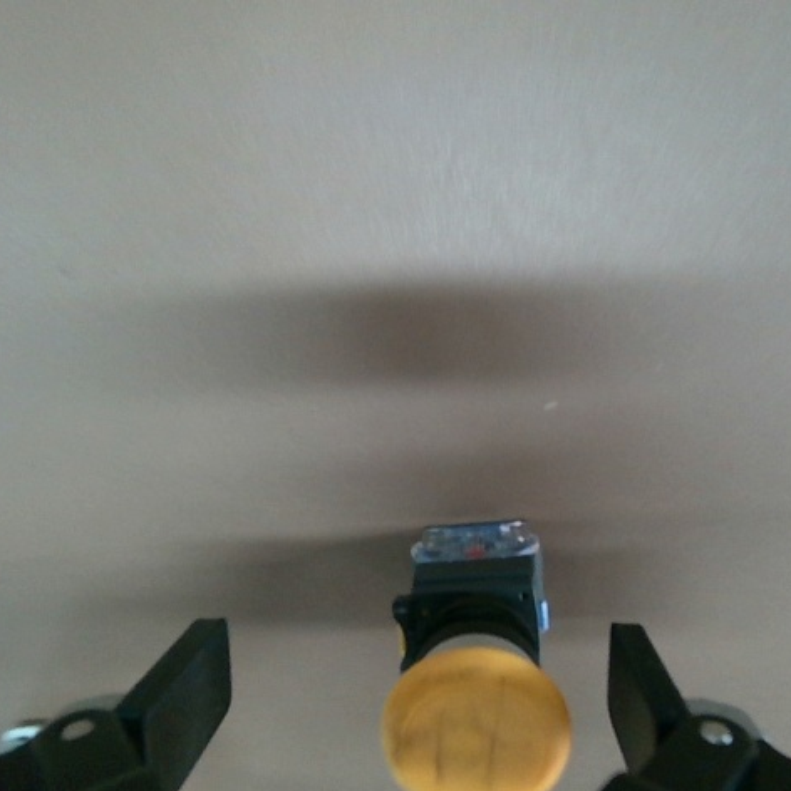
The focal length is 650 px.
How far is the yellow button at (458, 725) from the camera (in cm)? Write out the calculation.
Real size ≈ 3.8 cm
Edge pixels: (382, 725), (568, 725)
Apparent size = 568 − 382 = 186 px
Depth = focal length × real size ÷ apparent size = 650 × 3.8 ÷ 186 = 13.3 cm
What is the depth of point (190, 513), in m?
0.199
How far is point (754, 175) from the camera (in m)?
0.176
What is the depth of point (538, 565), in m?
0.189
